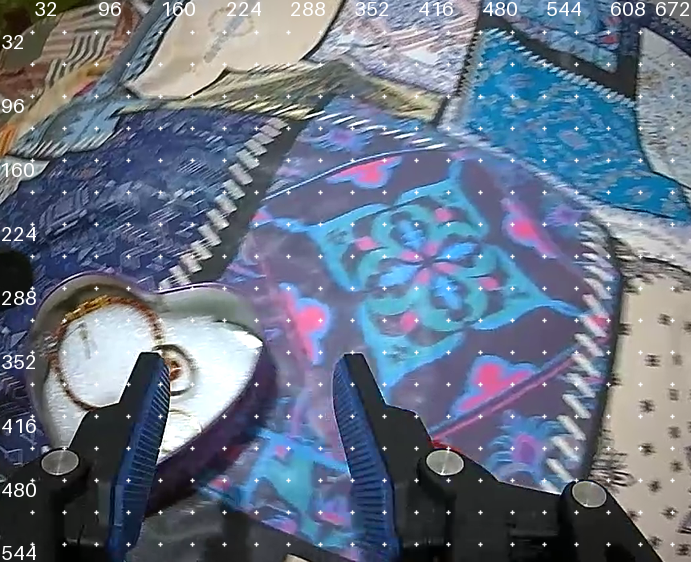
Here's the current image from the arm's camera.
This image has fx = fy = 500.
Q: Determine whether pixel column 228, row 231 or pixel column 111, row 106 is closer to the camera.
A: pixel column 228, row 231
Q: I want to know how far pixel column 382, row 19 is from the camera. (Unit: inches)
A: 21.0 in
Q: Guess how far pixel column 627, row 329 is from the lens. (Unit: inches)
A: 8.7 in
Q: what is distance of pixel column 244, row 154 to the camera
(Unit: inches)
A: 10.7 in
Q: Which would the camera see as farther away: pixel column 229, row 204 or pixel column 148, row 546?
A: pixel column 229, row 204
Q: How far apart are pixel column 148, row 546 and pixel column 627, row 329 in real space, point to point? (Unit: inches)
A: 9.3 in
